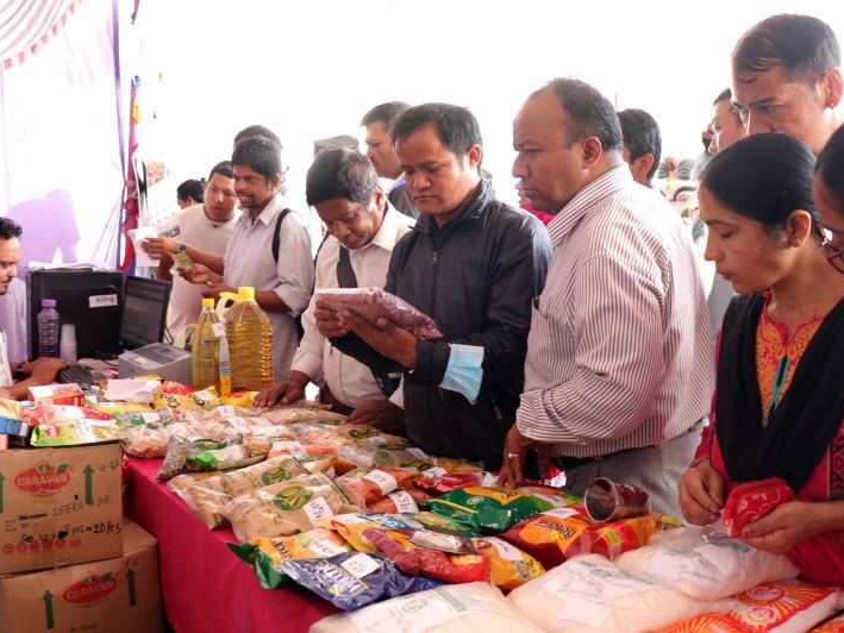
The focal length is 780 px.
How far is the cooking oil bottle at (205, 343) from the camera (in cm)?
309.6
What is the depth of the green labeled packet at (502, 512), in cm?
154.9
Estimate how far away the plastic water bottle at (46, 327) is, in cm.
403.1
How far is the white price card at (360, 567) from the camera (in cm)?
124.8
